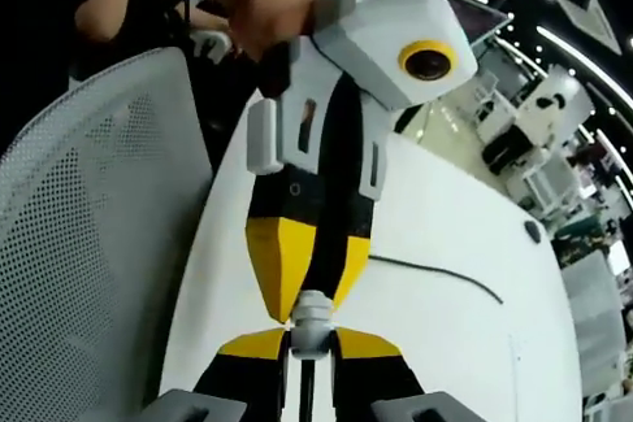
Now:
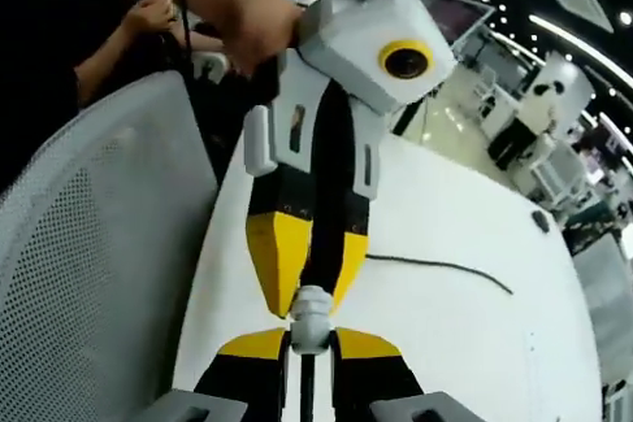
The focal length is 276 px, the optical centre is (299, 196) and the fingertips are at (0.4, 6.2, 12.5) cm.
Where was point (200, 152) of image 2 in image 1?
[197, 138]
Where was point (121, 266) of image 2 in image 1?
[111, 253]
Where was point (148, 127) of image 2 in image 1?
[145, 107]
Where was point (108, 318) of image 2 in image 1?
[96, 306]
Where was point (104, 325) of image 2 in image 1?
[92, 312]
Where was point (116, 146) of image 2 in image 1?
[110, 124]
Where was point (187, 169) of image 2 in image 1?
[182, 154]
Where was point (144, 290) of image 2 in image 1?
[134, 277]
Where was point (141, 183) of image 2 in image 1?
[134, 167]
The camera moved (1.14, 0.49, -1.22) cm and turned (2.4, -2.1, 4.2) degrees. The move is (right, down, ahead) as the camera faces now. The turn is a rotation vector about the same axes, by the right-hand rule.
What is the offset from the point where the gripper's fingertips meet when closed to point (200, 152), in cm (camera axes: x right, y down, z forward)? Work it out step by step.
Match in image 1: (197, 138)
Lens distortion: small
Without the rotation = (197, 138) rotated by (-2.4, 2.1, -4.2) degrees = (206, 158)
Disparity in x = 206 − 200 = 6 px, too small to triangulate
Depth ≈ 31.9 cm
Right of the camera ≈ -12.1 cm
Down from the camera ≈ -5.4 cm
Offset = (right, down, depth) − fingertips = (-12.1, -5.4, 31.9) − (0.4, 6.2, 12.5) = (-12.5, -11.6, 19.4) cm
Between the fingers? no
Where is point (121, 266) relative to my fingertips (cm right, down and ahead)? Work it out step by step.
Match in image 1: (111, 253)
Lens distortion: noticeable, but triangulation still works here
Without the rotation = (111, 253) rotated by (-2.4, 2.1, -4.2) degrees = (129, 277)
Disparity in y = 277 − 266 = 11 px
Pixels from centre = 277 − 196 = 81 px
Depth = (focal length × move down − pixels from centre × move ahead) ÷ disparity = (276 × 0.49 − 81 × (-1.22)) ÷ 11 = (135.24 − (-98.82)) ÷ 11 = 234.06 ÷ 11 = 21.3 cm
Right of the camera ≈ -16.7 cm
Down from the camera ≈ 6.6 cm
Offset = (right, down, depth) − fingertips = (-16.7, 6.6, 21.3) − (0.4, 6.2, 12.5) = (-17.1, 0.4, 8.8) cm
Between the fingers? no
